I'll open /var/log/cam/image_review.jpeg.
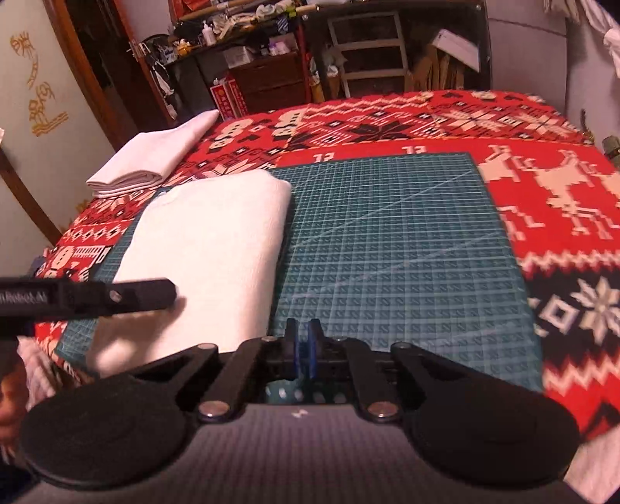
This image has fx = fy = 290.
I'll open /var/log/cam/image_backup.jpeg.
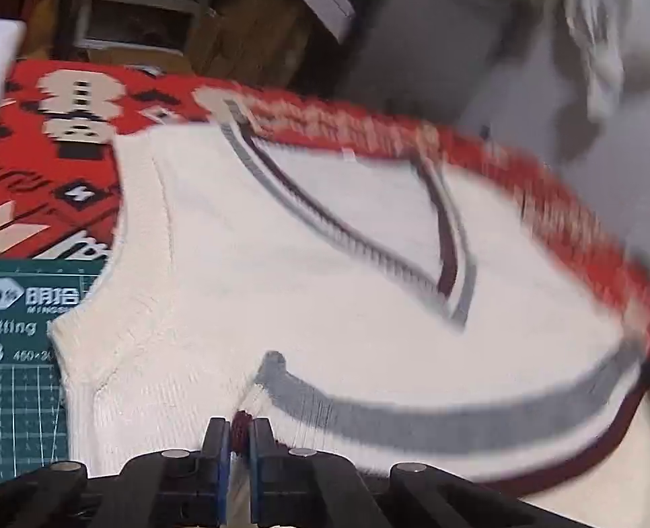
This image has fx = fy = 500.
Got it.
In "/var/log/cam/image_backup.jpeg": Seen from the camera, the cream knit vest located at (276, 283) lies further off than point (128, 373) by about 73 mm.
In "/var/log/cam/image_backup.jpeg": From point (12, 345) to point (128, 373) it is 49 mm.
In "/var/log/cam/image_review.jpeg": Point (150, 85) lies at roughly 1609 mm from the camera.
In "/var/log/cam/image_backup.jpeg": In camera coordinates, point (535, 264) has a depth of 403 mm.
